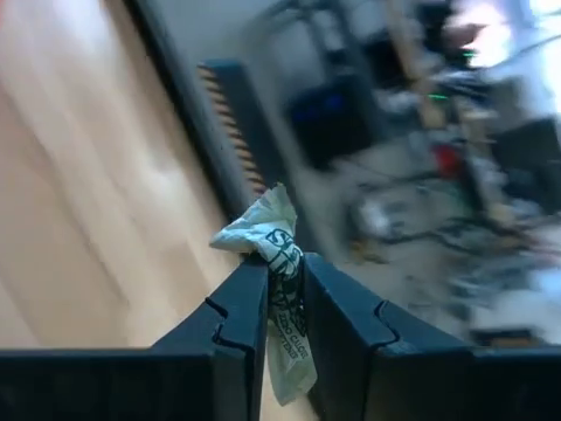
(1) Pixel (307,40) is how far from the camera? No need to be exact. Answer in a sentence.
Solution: Pixel (307,40) lies at roughly 285 cm from the camera.
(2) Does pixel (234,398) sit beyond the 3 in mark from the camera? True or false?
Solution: False
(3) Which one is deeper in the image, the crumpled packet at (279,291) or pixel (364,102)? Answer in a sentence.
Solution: Of pixel (364,102) and the crumpled packet at (279,291), the more remote from the camera is pixel (364,102).
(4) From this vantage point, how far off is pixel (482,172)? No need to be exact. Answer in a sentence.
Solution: The distance from the camera to pixel (482,172) is 272 cm.
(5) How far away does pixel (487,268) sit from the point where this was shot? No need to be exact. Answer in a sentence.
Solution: From the lens, pixel (487,268) is about 356 cm away.
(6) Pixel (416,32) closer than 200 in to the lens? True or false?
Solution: True
